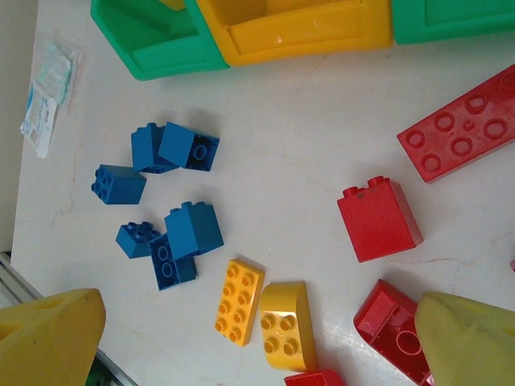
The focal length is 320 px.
Which way, up or down in its own camera frame, should the end effector shift to point directly at the red lego at (475, 125)? Head up to aim at the red lego at (475, 125).
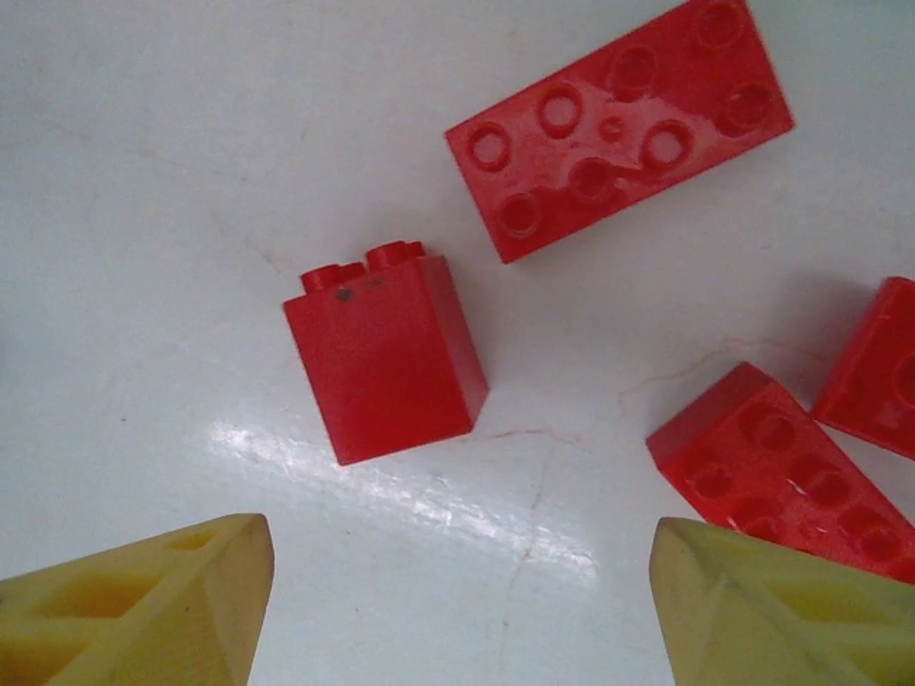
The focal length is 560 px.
Which way, up or down in its own camera frame, should the end effector shift to point directly at the long red lego at (681, 93)? Head up to aim at the long red lego at (681, 93).
